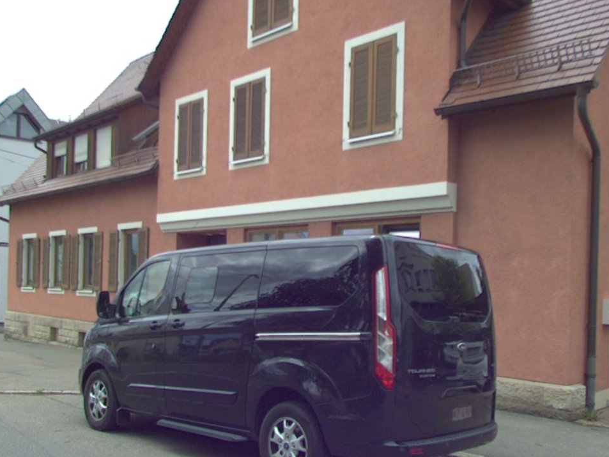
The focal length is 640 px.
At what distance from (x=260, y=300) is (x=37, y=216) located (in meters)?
16.3

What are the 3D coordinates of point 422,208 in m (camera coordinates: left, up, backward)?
(-1.70, 0.27, -9.42)

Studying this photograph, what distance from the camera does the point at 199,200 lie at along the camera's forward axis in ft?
42.8

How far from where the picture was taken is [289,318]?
5.01 m

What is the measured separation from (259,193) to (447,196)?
3.91 m

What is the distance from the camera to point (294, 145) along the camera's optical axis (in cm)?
1114

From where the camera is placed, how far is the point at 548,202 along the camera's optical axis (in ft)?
26.9

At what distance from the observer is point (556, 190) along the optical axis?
814 cm

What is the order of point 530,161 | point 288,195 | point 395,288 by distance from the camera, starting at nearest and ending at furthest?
point 395,288 < point 530,161 < point 288,195

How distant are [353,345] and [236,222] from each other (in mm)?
7948

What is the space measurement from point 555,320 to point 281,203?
506 cm

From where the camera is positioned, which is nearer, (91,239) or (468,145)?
(468,145)

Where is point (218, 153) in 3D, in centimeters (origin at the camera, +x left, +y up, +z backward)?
(171, 144, -1269)

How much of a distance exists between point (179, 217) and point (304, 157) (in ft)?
12.3

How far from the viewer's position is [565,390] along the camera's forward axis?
7813 millimetres

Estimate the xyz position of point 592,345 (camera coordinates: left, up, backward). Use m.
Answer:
(-3.67, -1.46, -8.27)

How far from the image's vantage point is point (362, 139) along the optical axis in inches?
397

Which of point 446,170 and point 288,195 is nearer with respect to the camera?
point 446,170

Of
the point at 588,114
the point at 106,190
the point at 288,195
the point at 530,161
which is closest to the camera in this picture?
the point at 588,114

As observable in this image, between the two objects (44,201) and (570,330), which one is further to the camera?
(44,201)

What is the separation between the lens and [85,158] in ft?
57.5

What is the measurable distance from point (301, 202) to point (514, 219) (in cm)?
369

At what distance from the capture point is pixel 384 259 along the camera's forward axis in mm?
4589
